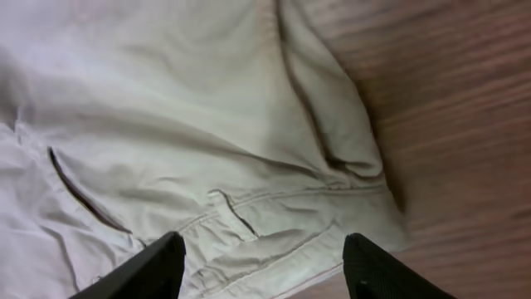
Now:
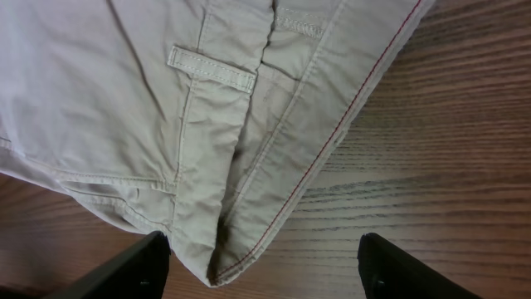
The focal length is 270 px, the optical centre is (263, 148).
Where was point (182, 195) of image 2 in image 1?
hidden
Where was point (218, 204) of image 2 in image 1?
hidden
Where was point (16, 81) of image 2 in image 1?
out of view
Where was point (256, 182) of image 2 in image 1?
hidden
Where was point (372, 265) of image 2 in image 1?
on the gripper
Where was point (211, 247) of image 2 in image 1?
out of view
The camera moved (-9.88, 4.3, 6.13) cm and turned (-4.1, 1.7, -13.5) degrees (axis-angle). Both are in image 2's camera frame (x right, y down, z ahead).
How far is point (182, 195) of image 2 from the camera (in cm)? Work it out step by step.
In image 1: hidden, so can't triangulate
Depth by eye ≈ 21.0 cm
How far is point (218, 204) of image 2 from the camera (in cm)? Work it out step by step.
In image 1: hidden, so can't triangulate
Depth by eye ≈ 19.9 cm
